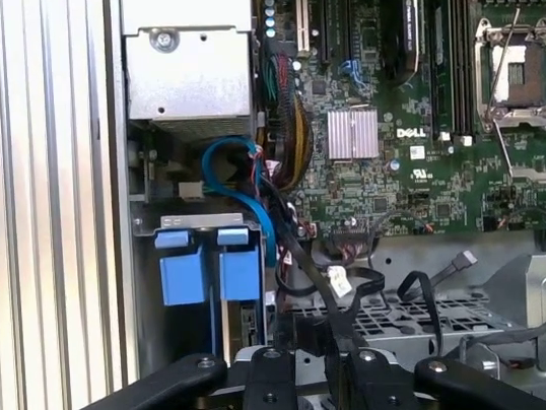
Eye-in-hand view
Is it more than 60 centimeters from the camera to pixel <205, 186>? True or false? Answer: False.
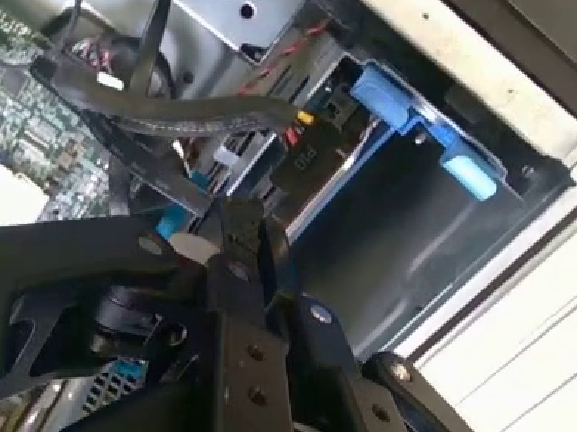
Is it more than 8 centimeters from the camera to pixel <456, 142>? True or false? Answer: True.
